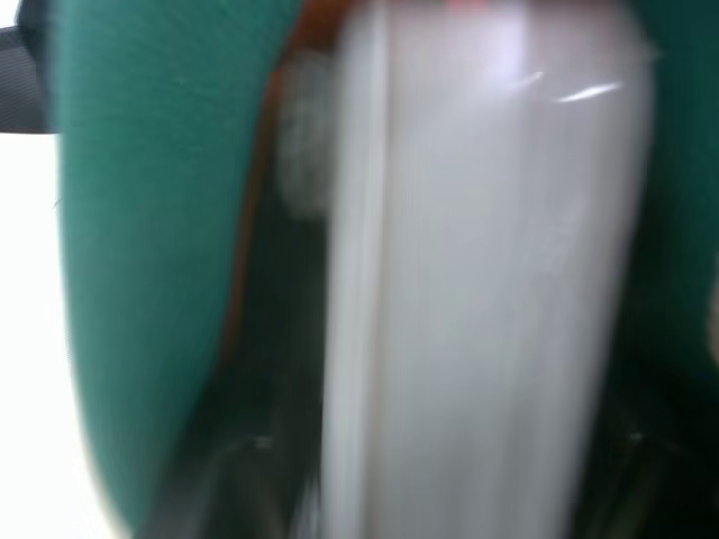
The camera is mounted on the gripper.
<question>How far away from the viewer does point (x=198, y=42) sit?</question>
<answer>5.3 centimetres, roughly.</answer>
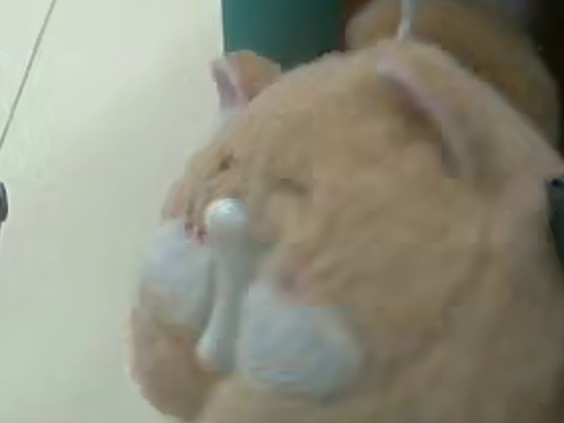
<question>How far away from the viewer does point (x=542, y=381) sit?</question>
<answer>9.5 centimetres, roughly.</answer>
